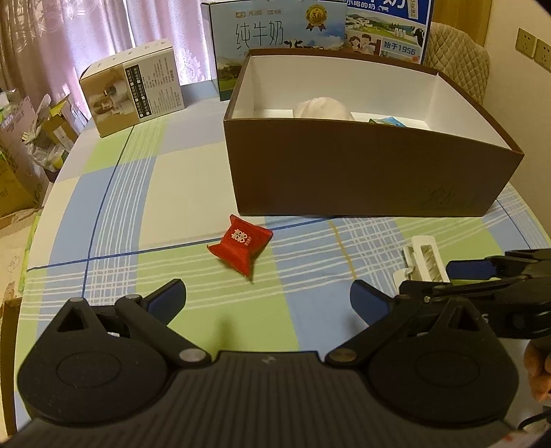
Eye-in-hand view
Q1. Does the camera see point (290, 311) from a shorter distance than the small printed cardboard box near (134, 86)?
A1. Yes.

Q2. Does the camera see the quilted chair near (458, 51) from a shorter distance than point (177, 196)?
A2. No.

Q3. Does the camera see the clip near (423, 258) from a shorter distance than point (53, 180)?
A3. Yes.

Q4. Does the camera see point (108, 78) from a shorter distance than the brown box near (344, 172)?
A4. No.

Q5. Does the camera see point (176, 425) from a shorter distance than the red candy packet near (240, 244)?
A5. Yes.

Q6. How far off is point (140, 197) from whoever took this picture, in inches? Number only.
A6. 12.0

